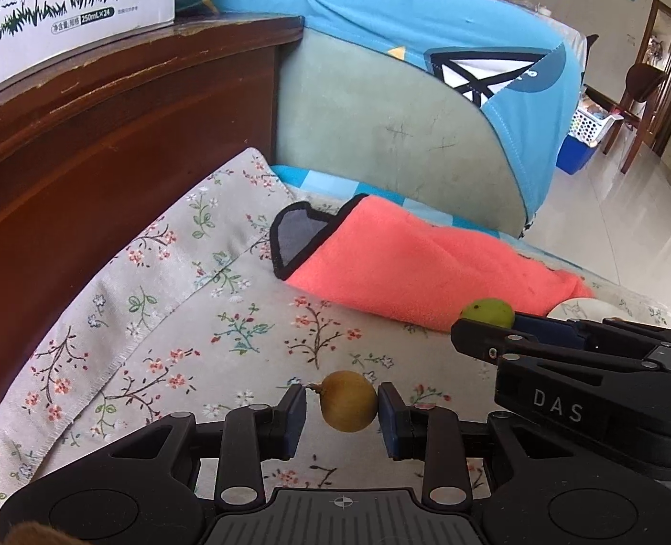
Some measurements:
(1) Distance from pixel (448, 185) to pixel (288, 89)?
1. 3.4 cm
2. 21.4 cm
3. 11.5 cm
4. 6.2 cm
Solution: 2. 21.4 cm
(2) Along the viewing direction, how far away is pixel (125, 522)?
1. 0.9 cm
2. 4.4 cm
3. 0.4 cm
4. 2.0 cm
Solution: 2. 4.4 cm
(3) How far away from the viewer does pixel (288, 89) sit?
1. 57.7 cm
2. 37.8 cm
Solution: 2. 37.8 cm
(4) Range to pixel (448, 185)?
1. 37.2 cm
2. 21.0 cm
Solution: 1. 37.2 cm
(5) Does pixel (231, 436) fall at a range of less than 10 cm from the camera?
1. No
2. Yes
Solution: 2. Yes
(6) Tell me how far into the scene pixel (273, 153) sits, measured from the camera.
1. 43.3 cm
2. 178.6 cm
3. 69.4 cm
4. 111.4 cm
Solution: 1. 43.3 cm
